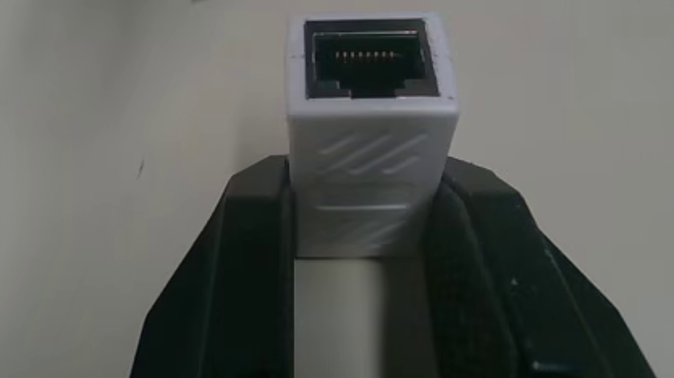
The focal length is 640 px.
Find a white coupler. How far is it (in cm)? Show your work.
Location: (370, 152)
Edges: (290, 138), (453, 133)
Size in pixels = sqrt((453 - 290)^2 + (138 - 133)^2) = 163 px
True size ≈ 2.0 cm
Distance from the camera = focal length * true size / size in pixels = 640 * 2.0 / 163 = 7.9 cm
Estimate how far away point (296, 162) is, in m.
0.083
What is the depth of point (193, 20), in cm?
14.9
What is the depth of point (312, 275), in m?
0.100
